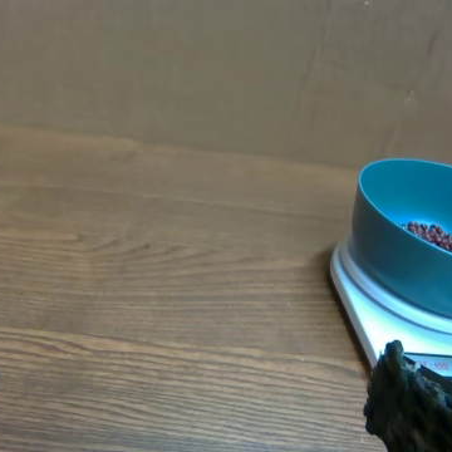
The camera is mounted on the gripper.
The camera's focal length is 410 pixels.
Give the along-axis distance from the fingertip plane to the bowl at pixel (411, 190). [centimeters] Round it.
30
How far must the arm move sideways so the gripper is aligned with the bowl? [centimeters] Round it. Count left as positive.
-22
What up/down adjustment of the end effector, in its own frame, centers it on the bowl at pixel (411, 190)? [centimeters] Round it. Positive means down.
7
